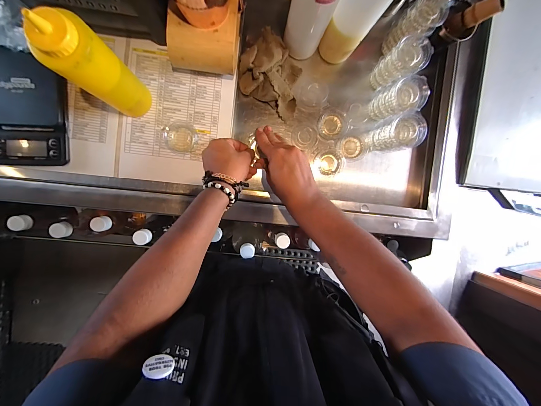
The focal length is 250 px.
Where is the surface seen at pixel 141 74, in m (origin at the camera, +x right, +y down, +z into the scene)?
(-0.236, -0.236, 0.448)

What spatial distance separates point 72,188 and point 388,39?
0.656m

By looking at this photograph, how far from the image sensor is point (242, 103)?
0.497 m

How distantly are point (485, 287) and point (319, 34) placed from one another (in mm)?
1777

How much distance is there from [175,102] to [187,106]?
0.023m

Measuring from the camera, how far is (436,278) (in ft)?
5.081

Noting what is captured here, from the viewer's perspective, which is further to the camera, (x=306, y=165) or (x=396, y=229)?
(x=396, y=229)

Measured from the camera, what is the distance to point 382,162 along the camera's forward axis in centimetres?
52.5

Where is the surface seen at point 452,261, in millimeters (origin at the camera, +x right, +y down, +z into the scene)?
(1118, 360, 1511)

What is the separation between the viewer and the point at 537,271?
139.9 cm

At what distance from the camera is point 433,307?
0.277m

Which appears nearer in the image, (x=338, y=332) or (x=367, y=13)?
(x=338, y=332)

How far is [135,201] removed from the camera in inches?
17.83

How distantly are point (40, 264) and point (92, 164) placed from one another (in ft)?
3.854

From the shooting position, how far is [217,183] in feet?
1.172

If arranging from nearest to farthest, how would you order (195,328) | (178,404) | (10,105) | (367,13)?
(178,404)
(195,328)
(367,13)
(10,105)

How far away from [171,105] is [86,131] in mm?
158

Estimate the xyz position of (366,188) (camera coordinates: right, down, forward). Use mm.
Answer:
(206, -30, 528)

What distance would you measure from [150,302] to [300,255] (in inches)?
16.06

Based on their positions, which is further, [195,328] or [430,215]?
[430,215]

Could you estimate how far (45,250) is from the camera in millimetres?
1204

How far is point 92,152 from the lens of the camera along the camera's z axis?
0.447 metres

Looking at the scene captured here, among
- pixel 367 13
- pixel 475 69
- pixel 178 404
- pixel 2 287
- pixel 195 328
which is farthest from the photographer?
pixel 2 287
